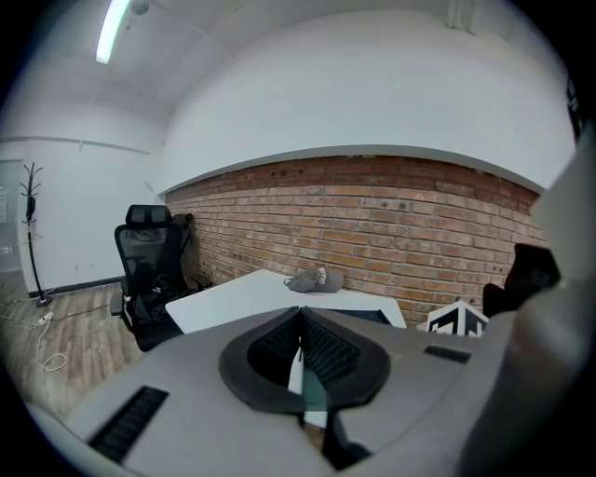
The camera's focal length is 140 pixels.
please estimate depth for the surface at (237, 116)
approx. 78.8 cm
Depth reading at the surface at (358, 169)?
approx. 63.3 cm
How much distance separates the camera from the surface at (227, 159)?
approx. 83.9 cm
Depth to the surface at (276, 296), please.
approx. 59.5 cm
